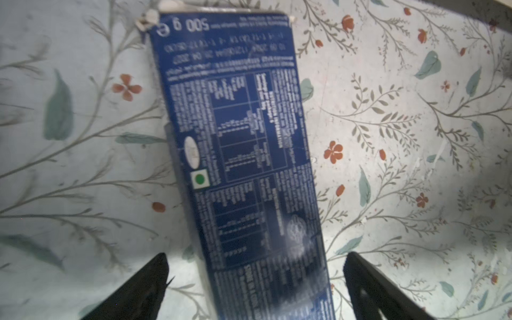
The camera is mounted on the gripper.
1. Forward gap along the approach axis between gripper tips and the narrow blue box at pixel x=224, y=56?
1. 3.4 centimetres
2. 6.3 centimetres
1. 3.4 centimetres
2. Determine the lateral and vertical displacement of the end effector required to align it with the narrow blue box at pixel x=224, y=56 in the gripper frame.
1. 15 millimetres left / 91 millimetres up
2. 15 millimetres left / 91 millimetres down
1. 15 millimetres left / 91 millimetres up
